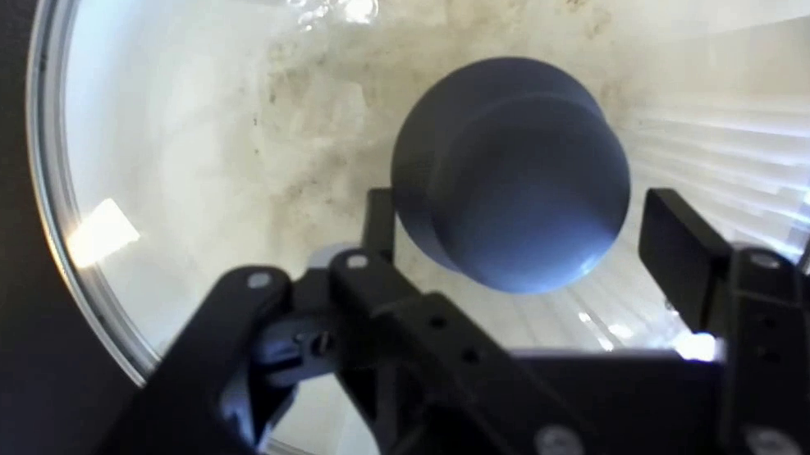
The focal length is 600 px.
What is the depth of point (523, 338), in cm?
29.5
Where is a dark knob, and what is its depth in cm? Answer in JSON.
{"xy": [528, 192], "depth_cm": 15.0}
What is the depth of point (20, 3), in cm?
22.7
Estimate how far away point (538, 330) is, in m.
0.293
